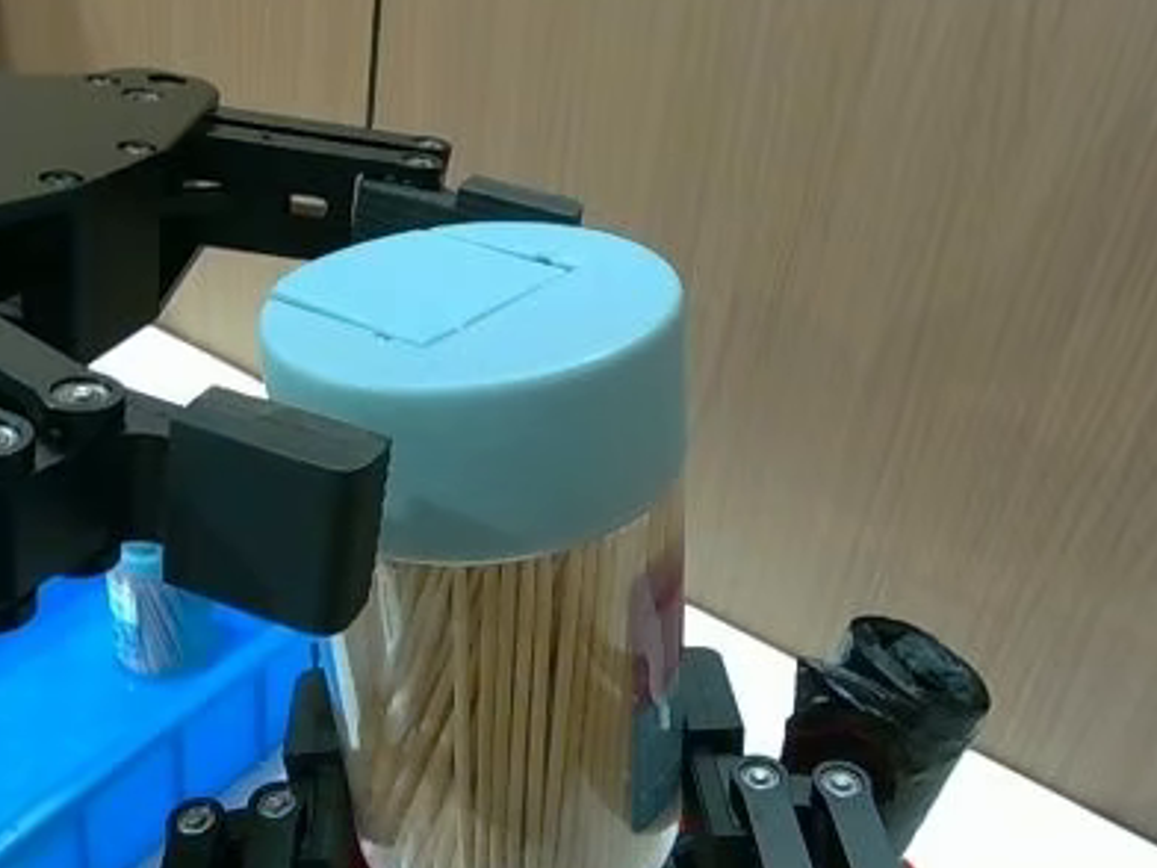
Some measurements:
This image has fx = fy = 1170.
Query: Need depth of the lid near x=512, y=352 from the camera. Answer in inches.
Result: 4.3 inches
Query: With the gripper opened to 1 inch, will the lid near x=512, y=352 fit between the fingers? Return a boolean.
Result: false
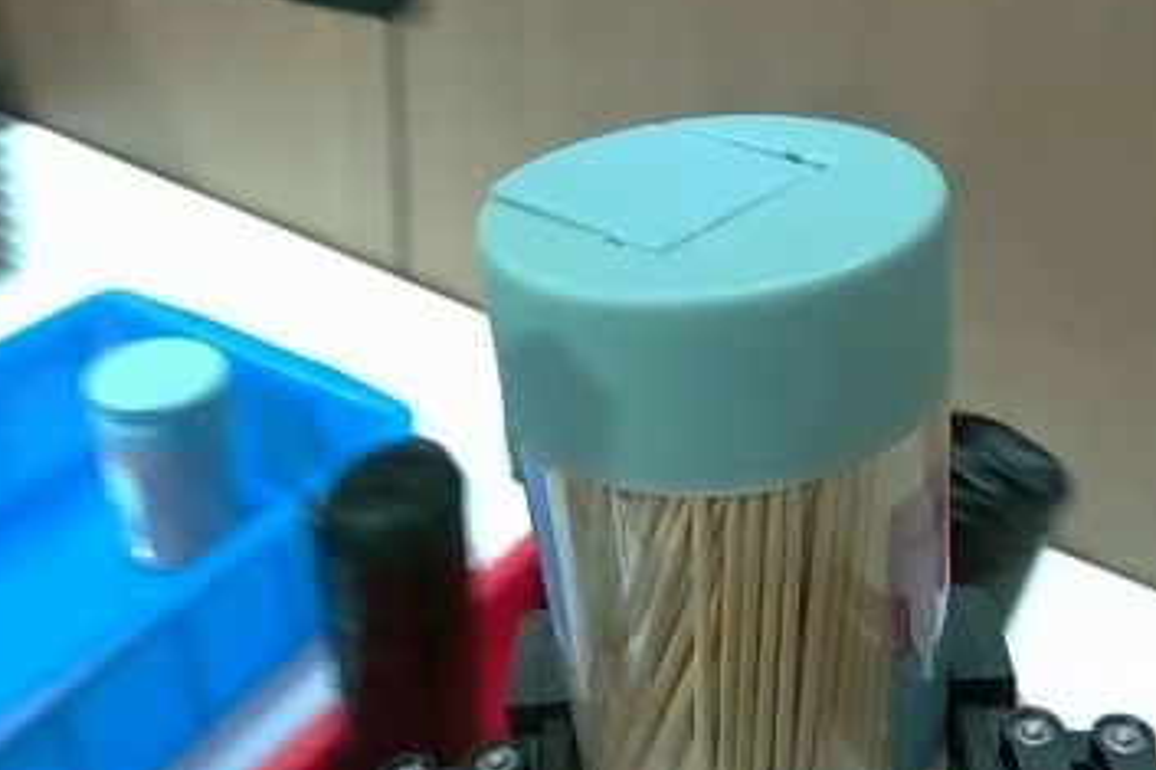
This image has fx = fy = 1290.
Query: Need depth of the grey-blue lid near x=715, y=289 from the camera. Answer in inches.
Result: 4.1 inches
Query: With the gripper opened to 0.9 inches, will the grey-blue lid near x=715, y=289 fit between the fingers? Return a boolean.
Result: false
